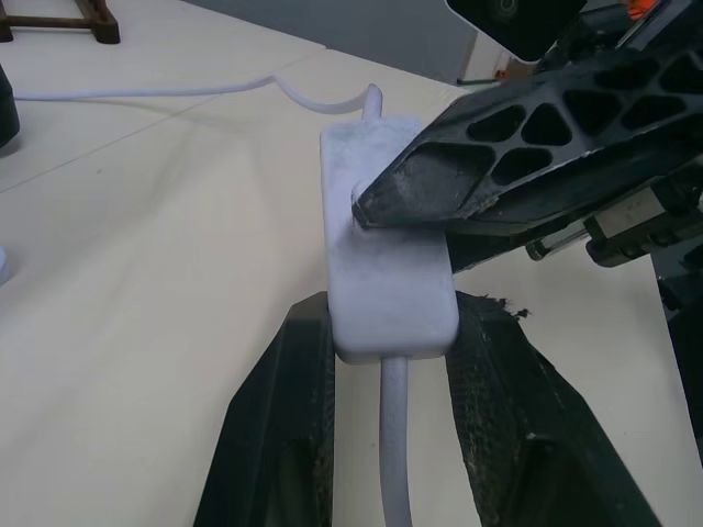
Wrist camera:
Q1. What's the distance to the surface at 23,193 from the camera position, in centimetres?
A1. around 25.7 centimetres

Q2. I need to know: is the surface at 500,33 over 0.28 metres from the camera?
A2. no

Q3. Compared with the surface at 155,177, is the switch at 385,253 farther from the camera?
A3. no

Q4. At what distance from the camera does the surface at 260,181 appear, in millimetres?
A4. around 306 millimetres

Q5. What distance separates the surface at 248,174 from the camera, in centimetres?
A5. around 31.0 centimetres

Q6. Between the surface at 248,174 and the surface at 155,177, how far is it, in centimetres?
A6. around 6.2 centimetres

